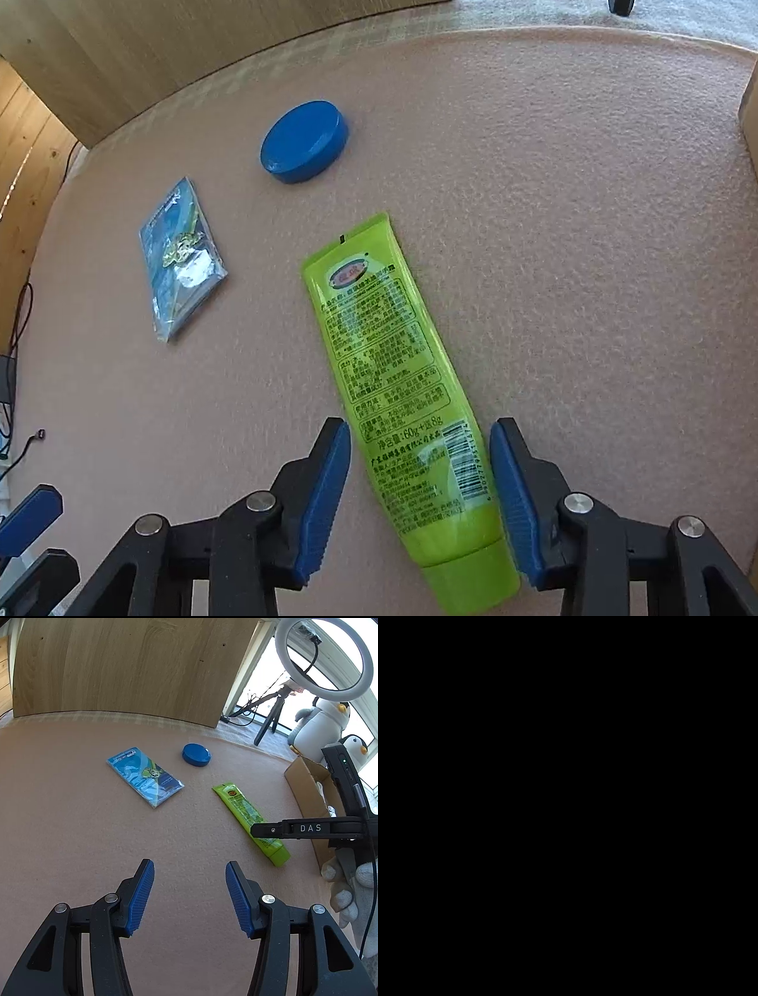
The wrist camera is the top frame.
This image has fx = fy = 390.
**Question:** I need to know: is the surface at (168, 527) nearer the camera than the lime-green tube at (401, 388) is?
A. No
B. Yes
**Answer:** B. Yes

**Question:** How do the blue round lid at (305, 142) and the surface at (354, 256) compare, which is closer to the camera?
A. the blue round lid at (305, 142)
B. the surface at (354, 256)
**Answer:** B. the surface at (354, 256)

**Question:** Order the surface at (252, 346) and the surface at (639, 369) by distance to the camera: which is closest?
A. the surface at (639, 369)
B. the surface at (252, 346)
**Answer:** A. the surface at (639, 369)

**Question:** Looking at this photo, what's the depth of the blue flat packet at (181, 262)?
A. 20.8 centimeters
B. 40.5 centimeters
**Answer:** A. 20.8 centimeters

**Question:** Please tell me whether the surface at (631, 525) or the surface at (439, 205) is farther from the camera.
A. the surface at (631, 525)
B. the surface at (439, 205)
**Answer:** B. the surface at (439, 205)

**Question:** Depth estimate for the surface at (305, 129), please.
A. 38.6 centimeters
B. 18.9 centimeters
**Answer:** B. 18.9 centimeters

**Question:** Find the distance between the lime-green tube at (401, 388) and the blue round lid at (305, 142).
A. 18.7 centimeters
B. 13.4 centimeters
**Answer:** B. 13.4 centimeters

